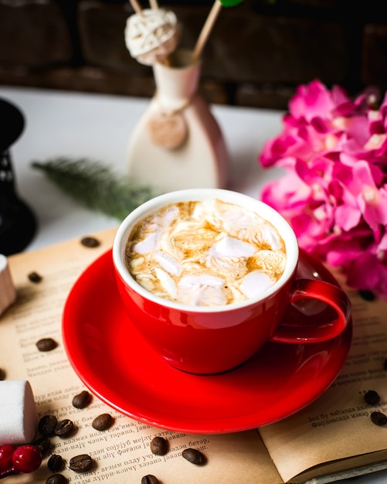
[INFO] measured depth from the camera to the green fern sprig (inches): 26.8
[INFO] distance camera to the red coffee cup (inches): 18.7
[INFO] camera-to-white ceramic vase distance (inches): 25.7
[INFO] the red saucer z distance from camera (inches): 20.1
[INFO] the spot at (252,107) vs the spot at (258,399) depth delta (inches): 12.8
